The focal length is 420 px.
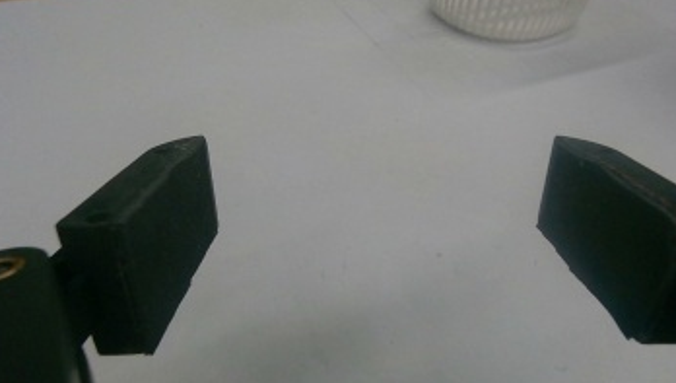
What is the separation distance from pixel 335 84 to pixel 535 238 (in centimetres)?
15.0

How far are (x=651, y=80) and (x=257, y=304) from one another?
304 mm

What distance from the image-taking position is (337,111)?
24.9 centimetres

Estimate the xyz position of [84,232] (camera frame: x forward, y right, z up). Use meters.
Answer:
(0.067, -0.039, -0.006)

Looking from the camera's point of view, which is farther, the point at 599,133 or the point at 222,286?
the point at 599,133

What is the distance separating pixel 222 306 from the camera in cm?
16.6

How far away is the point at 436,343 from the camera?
157 millimetres

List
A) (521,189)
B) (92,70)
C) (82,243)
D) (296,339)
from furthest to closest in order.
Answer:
(92,70) > (521,189) > (296,339) > (82,243)

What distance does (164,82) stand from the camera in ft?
0.863

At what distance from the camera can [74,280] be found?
69mm

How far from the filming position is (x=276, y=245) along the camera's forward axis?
0.185 metres

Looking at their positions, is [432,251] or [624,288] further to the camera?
[432,251]

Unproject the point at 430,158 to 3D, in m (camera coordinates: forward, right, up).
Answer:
(0.224, 0.050, 0.018)

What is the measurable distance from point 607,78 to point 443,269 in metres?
0.210

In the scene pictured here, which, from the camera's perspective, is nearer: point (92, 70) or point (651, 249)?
point (651, 249)

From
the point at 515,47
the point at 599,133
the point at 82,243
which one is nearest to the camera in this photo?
the point at 82,243

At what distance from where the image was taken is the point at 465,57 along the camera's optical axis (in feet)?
0.969

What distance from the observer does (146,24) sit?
310 millimetres

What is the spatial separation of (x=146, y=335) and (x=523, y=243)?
164 millimetres

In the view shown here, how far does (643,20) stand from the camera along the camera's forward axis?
0.347 meters

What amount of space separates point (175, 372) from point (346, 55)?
8.68 inches

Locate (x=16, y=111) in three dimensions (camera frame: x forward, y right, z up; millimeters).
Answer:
(240, -177, 44)

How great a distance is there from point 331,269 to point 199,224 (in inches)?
3.63
